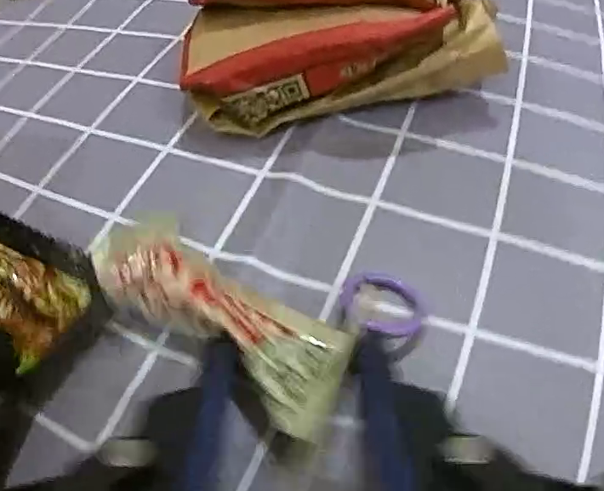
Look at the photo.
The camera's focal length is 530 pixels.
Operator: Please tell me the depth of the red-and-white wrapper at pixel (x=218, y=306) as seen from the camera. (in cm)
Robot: The distance from the camera to the red-and-white wrapper at pixel (x=218, y=306) is 12.4 centimeters.
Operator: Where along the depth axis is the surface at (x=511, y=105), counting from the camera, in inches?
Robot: Measured from the camera, the surface at (x=511, y=105) is 7.2 inches away.
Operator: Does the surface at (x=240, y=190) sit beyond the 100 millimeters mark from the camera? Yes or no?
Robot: Yes
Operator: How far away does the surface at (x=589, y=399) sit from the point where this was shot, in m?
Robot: Looking through the camera, the surface at (x=589, y=399) is about 0.118 meters away.
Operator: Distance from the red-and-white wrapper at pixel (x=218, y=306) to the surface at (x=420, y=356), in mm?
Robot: The direct distance between the surface at (x=420, y=356) and the red-and-white wrapper at pixel (x=218, y=306) works out to 53 millimeters.
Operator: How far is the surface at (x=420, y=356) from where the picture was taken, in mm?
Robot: The distance between the lens and the surface at (x=420, y=356) is 130 millimeters.
